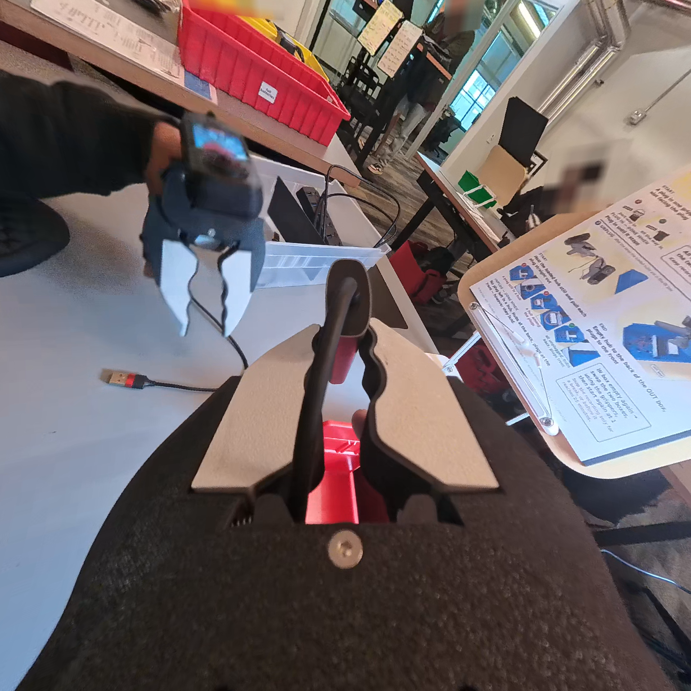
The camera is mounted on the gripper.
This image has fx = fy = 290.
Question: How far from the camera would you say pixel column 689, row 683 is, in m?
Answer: About 1.368 m.

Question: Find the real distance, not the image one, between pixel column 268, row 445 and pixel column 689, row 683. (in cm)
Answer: About 261.6 cm.

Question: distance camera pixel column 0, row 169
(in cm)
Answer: About 25.2 cm.

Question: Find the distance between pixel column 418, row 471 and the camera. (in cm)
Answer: About 6.6 cm.

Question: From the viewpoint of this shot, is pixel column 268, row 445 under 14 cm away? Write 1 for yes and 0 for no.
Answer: 1

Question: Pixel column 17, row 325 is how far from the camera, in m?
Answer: About 0.267 m.

